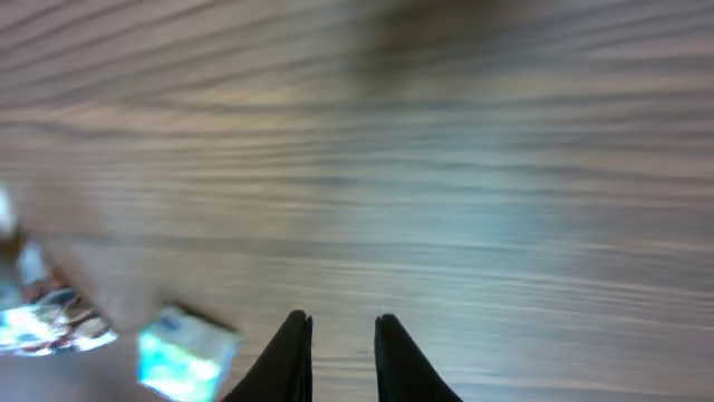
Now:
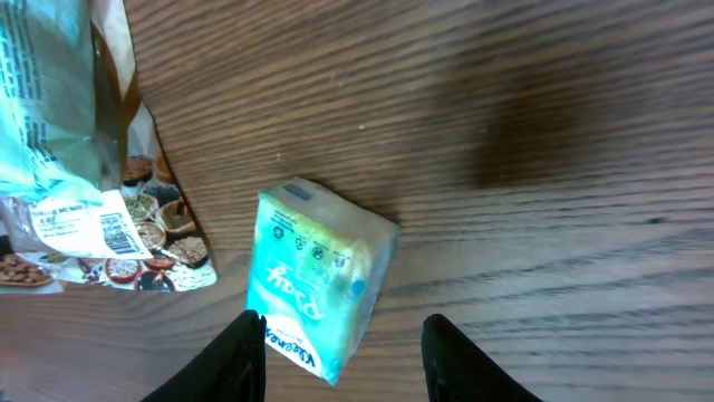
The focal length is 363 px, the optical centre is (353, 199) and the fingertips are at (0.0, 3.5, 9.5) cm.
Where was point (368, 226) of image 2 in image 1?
[216, 342]
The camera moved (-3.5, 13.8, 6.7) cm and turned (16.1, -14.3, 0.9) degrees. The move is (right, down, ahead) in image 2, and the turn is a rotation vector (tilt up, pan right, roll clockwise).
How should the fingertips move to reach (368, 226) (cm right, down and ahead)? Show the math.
Same point in image 1: (216, 342)
Lens distortion: small
With the camera's turn undone = (216, 342) rotated by (-16.1, 14.3, -0.9) degrees = (302, 465)
Disparity in y = 465 − 226 = 239 px
Pixels from centre = 465 − 199 = 266 px
Depth = (focal length × move down − pixels from centre × move ahead) ÷ disparity = (363 × 13.8 − 266 × 6.7) ÷ 239 = (5009.4 − 1782.2) ÷ 239 = 3227.2 ÷ 239 = 13.5 cm
Right of the camera = (x − centre x) × depth ÷ focal length = (368 − 353) × 13.5 ÷ 363 = 0.6 cm
Down from the camera = (y − centre y) × depth ÷ focal length = (226 − 199) × 13.5 ÷ 363 = 1.0 cm
Offset = (right, down, depth) − fingertips = (0.6, 1.0, 13.5) − (0.0, 3.5, 9.5) = (0.6, -2.5, 4.0) cm
Between the fingers? no
